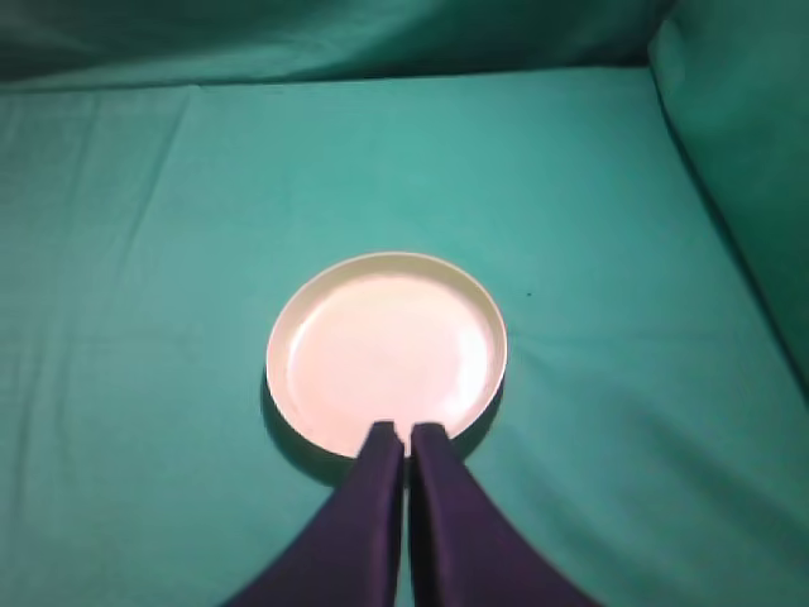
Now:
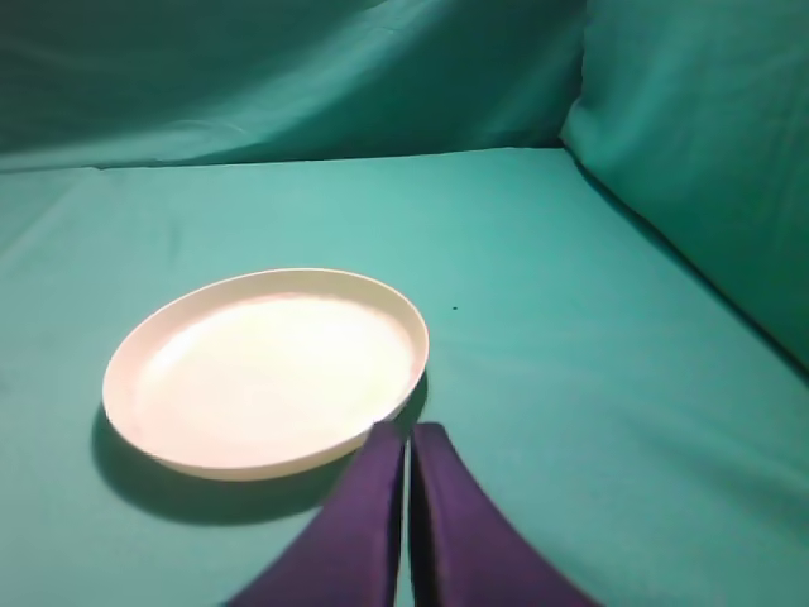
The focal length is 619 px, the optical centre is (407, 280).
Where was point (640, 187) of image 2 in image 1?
[715, 163]
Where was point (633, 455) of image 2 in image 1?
[655, 456]
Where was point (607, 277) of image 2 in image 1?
[666, 262]
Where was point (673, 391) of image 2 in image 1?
[698, 397]
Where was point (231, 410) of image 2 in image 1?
[356, 389]
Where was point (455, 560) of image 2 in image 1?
on the gripper
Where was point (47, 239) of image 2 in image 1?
[177, 184]
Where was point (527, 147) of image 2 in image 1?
[615, 61]
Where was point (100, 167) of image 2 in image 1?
[201, 85]
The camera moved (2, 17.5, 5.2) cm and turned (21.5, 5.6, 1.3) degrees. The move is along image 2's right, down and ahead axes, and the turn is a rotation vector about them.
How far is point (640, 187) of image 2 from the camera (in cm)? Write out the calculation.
Match in image 1: (715, 163)
Lens distortion: small
Without the rotation = (715, 163) rotated by (-21.5, -5.6, -1.3) degrees = (642, 392)
Parallax in y = 392 − 187 = 205 px
Pixels from centre = 392 − 280 = 112 px
Depth = (focal length × move down − pixels from centre × move ahead) / parallax = (619 × 17.5 − 112 × 5.2) / 205 = (10832.5 − 582.4) / 205 = 10250.1 / 205 = 50.0 cm
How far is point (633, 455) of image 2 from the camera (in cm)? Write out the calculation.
Match in image 1: (655, 456)
Lens distortion: small
Without the rotation = (655, 456) rotated by (-21.5, -5.6, -1.3) degrees = (636, 732)
Parallax in y = 732 − 455 = 277 px
Pixels from centre = 732 − 280 = 452 px
Depth = (focal length × move down − pixels from centre × move ahead) / parallax = (619 × 17.5 − 452 × 5.2) / 277 = (10832.5 − 2350.4) / 277 = 8482.1 / 277 = 30.6 cm
